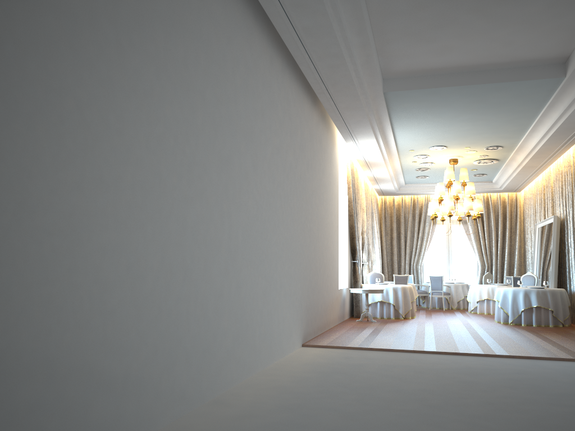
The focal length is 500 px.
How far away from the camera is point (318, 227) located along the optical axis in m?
9.26

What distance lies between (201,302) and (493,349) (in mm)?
5230

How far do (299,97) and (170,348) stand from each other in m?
5.21

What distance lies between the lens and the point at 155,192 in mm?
3685

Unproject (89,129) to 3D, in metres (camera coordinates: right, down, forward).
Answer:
(-1.18, -0.51, 2.97)

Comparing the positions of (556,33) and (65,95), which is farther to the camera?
(556,33)

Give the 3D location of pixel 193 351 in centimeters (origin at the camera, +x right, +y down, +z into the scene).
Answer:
(-80, 115, 423)

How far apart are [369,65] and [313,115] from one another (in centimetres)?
169

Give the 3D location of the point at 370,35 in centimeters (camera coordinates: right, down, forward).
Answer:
(115, -250, 689)

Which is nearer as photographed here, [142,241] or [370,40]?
[142,241]

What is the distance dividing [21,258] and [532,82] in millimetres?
8269

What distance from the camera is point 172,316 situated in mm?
3889

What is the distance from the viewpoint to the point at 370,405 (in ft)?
14.5

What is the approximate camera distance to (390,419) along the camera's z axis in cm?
401

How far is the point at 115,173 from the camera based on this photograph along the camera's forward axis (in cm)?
321

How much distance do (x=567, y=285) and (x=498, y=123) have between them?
4.67 metres

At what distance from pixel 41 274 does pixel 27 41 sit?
3.88 feet

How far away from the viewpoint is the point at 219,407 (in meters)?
4.31

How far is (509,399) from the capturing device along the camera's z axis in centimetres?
470

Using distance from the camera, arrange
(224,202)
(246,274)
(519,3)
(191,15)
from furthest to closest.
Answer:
1. (519,3)
2. (246,274)
3. (224,202)
4. (191,15)

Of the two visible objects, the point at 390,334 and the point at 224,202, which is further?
the point at 390,334

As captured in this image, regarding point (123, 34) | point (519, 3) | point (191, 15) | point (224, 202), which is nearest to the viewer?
point (123, 34)

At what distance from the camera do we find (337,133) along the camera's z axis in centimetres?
1142
